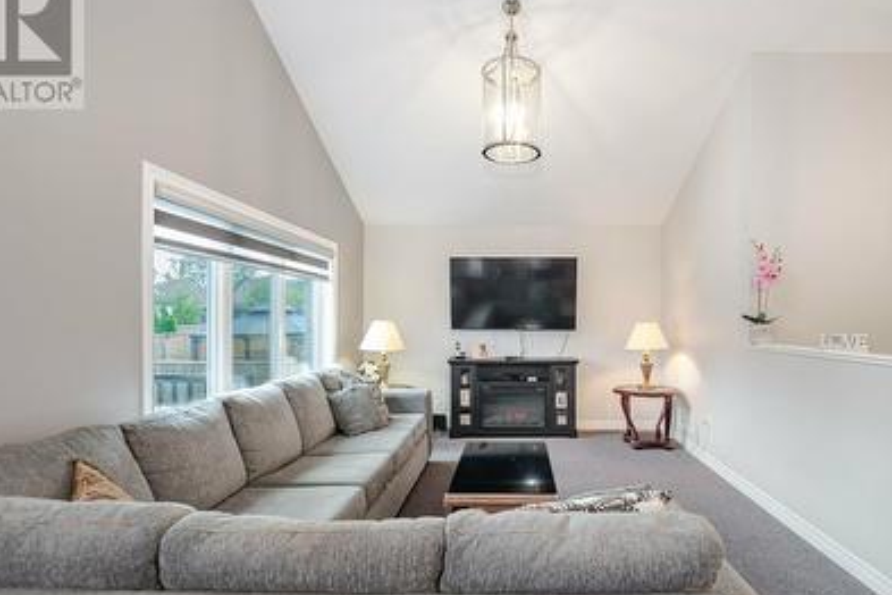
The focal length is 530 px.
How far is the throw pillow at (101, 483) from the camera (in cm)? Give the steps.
Opposite edges: (70, 497), (133, 497)
Actual span ≈ 20.4 cm
Apparent span = 133 - 70 = 63 px
Distance from the camera = focal length * actual span / apparent span = 530 * 20.4 / 63 = 171.6 cm
